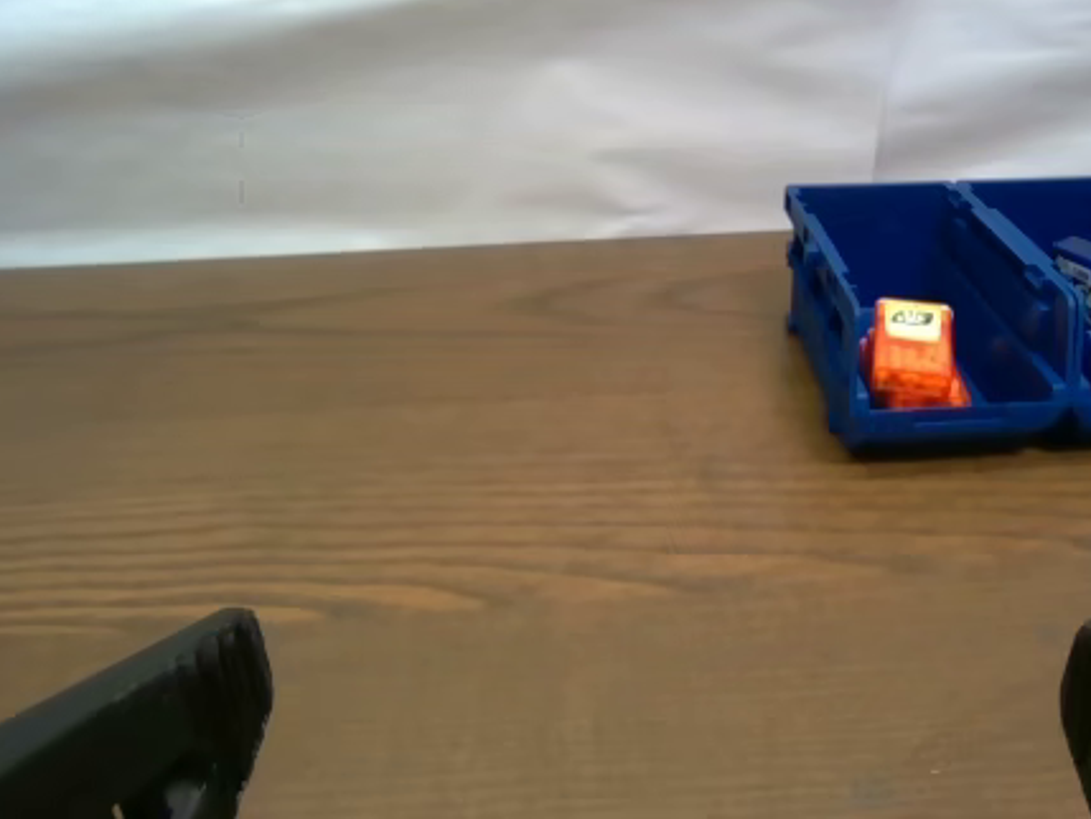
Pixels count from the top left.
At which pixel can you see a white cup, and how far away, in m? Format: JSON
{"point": null, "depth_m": null}
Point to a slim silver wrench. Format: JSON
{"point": null}
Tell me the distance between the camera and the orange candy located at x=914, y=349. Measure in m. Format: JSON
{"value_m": 0.388}
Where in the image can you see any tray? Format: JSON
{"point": [1010, 413]}
